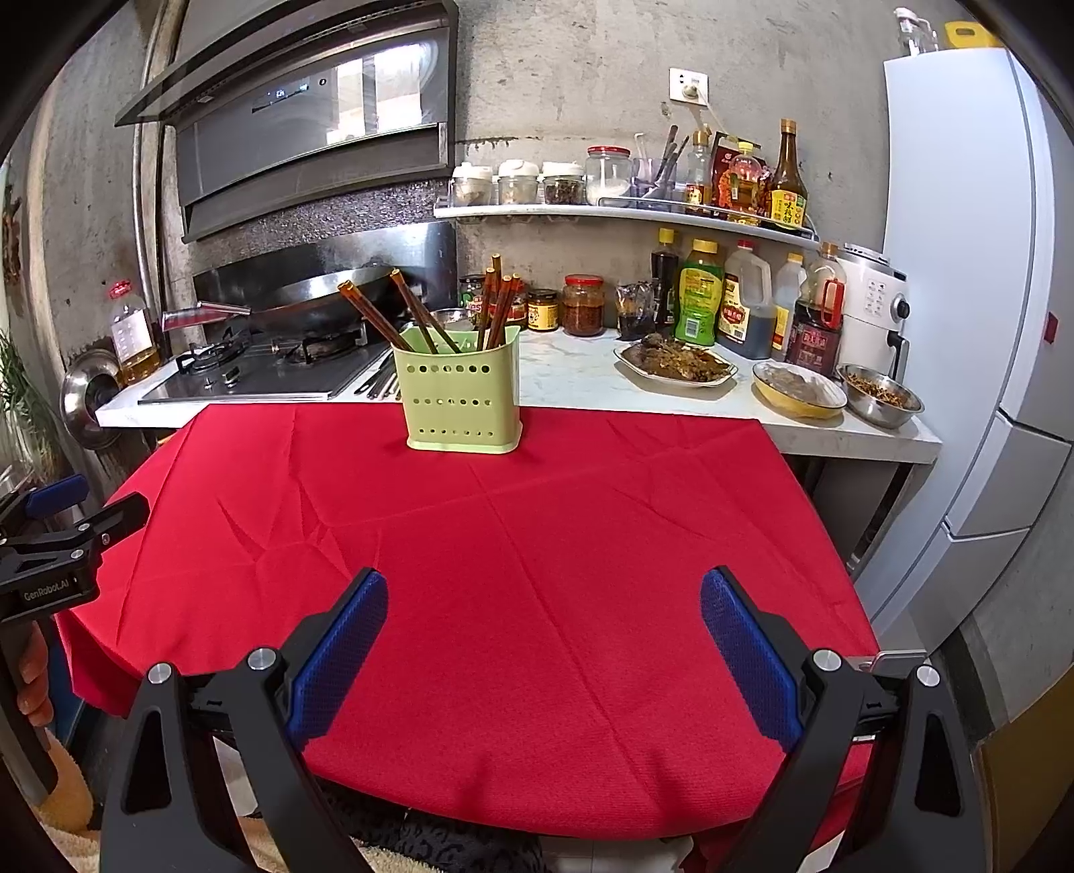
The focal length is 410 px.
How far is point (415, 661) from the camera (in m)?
0.27
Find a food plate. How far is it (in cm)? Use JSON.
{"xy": [680, 383], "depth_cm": 63.4}
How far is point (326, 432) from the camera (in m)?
0.54
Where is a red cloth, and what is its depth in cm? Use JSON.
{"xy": [546, 683], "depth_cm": 26.2}
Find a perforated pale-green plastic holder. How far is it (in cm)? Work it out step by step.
Location: (460, 401)
Endpoints: (400, 393), (518, 390)
Apparent span = √((518 - 400)² + (393 - 390)²) = 118 px
Physical span ≈ 13.9 cm
Distance = focal length · physical span / apparent span = 410 · 13.9 / 118 = 48.3 cm
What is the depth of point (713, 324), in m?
0.85
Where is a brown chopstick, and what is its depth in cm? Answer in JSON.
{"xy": [348, 289], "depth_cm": 34.5}
